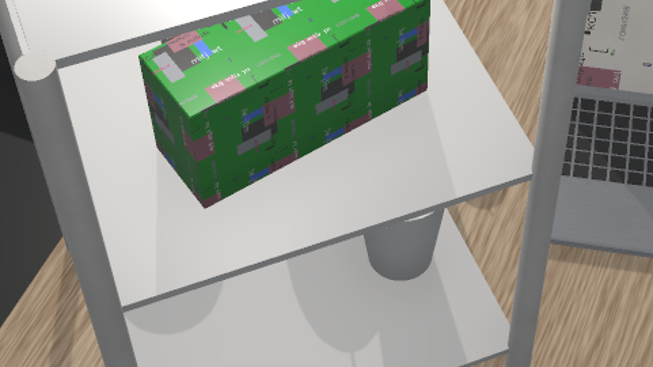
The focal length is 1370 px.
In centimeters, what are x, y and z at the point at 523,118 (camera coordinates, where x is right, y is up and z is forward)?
(21.7, 7.1, 150.2)

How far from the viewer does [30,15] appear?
68.4 cm

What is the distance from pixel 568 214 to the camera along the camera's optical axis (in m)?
1.405

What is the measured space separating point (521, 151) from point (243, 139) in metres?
0.187

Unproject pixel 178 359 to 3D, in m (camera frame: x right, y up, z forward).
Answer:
(-0.115, -0.136, 1.066)

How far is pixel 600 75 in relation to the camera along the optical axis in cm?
149.3

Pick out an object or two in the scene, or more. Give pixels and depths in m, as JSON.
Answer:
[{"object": "box", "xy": [284, 82], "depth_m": 0.839}]

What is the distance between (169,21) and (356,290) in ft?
1.525

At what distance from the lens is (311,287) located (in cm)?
110.4

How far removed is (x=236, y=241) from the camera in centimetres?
86.4

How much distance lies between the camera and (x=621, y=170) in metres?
1.436

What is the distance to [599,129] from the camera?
4.829 ft

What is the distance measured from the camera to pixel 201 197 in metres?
0.873
